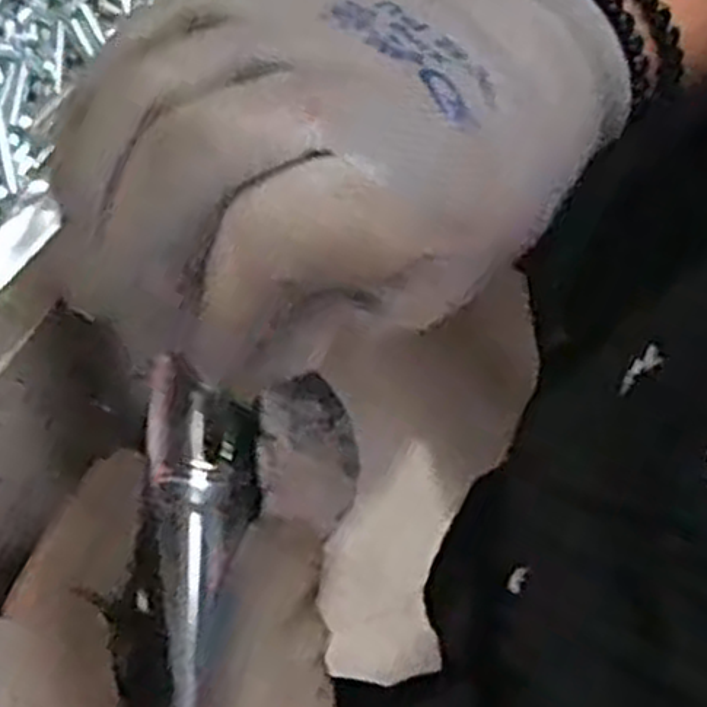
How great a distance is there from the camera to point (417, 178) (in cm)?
21.0

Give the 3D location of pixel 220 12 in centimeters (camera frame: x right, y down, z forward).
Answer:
(-2.9, -7.4, 22.2)

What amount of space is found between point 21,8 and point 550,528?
0.224 m

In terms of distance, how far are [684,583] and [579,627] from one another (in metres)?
0.034

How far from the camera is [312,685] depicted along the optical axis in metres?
0.227

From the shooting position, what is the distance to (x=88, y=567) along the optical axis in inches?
8.98

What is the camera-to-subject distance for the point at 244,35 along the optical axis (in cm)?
21.7

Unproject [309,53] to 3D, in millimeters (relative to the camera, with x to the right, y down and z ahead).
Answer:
(-9, -62, 215)

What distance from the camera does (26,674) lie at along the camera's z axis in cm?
20.7

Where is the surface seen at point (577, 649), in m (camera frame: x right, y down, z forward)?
(0.053, 0.070, 0.272)

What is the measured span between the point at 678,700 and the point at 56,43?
241mm

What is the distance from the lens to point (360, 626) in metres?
0.851

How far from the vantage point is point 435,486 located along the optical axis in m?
0.902

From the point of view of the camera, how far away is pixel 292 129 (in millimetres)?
204

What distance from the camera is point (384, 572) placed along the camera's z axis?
0.875 metres

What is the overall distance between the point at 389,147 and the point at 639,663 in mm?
129
